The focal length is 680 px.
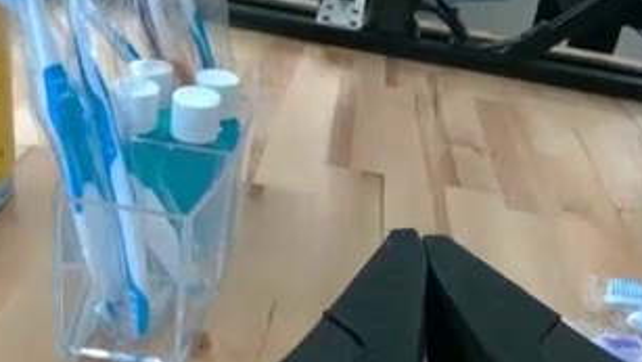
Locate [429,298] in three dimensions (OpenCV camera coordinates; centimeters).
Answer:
(1.4, 1.5, 8.6)

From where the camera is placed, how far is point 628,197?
50.7 centimetres

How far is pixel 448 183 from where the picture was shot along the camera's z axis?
0.482 metres

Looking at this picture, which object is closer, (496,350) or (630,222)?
(496,350)

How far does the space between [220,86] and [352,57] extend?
0.374 metres

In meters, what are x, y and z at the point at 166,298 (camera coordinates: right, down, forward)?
(-0.067, 0.050, 0.301)

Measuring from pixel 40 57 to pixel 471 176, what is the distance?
1.083ft

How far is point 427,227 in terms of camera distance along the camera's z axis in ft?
1.393

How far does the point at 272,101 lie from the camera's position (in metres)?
0.560

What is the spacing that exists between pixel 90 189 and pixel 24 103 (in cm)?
22.7

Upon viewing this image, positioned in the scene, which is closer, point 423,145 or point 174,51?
point 174,51

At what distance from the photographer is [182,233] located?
28.2 centimetres

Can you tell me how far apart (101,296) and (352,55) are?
0.448 m

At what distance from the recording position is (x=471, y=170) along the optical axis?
0.505 m

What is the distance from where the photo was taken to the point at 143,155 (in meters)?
0.305

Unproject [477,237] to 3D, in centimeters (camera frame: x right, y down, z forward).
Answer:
(9.9, 3.5, 42.3)

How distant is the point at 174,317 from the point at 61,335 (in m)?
0.046

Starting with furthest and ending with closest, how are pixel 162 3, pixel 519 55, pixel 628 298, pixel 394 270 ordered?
pixel 519 55 > pixel 628 298 > pixel 162 3 > pixel 394 270

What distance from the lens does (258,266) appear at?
36.5 cm

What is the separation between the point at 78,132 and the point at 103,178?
0.072ft

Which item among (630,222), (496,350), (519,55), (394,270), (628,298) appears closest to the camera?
(496,350)

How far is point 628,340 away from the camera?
0.350m

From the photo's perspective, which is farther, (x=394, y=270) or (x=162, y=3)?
(x=162, y=3)
